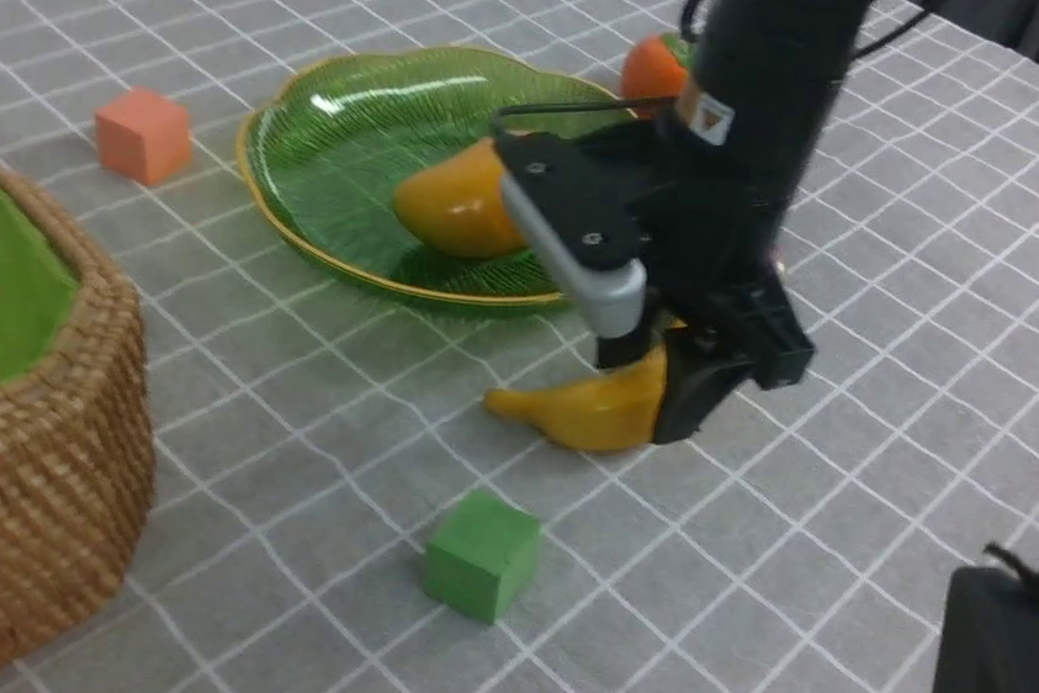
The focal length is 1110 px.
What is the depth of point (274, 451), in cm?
52.8
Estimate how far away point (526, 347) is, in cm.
61.3
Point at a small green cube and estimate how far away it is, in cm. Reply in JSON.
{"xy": [483, 545], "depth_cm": 46.0}
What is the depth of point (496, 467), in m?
0.55
